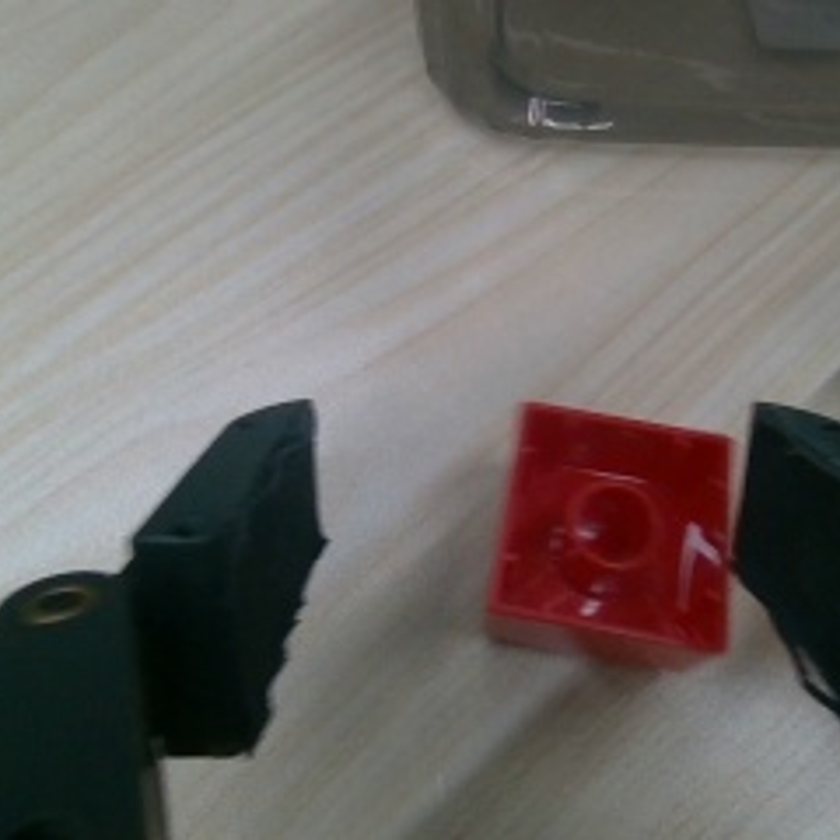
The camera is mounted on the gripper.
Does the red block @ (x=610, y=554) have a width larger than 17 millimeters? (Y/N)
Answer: Y
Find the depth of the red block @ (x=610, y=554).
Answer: Somewhere near 11.3 centimeters.
